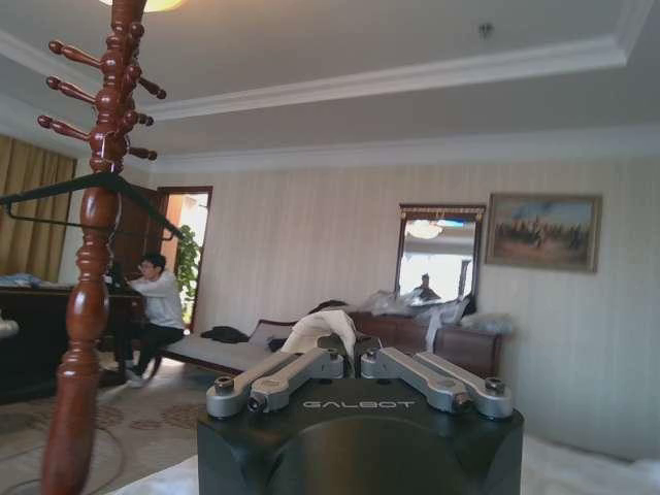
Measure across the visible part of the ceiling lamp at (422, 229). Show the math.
True size: about 31.0 cm
Edge pixels: (406, 229), (441, 229)
Size in pixels = 441 - 406 = 35 px
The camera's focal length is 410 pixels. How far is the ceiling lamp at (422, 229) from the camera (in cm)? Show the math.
Depth = focal length * true size / size in pixels = 410 * 31.0 / 35 = 363.1 cm
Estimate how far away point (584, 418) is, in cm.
296.0
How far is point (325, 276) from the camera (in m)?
4.079
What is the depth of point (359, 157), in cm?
408.9
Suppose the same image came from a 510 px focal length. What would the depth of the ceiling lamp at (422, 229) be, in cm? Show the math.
Depth = focal length * true size / size in pixels = 510 * 31.0 / 35 = 451.7 cm
